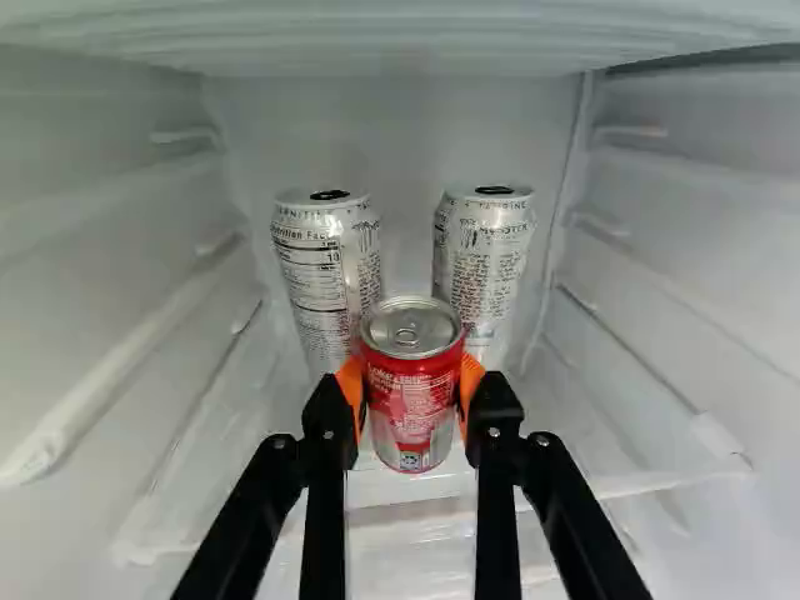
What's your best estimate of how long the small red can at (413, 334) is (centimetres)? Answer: 10.5 centimetres
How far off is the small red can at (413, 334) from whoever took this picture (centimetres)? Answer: 15.1 centimetres
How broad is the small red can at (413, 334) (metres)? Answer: 0.047 metres
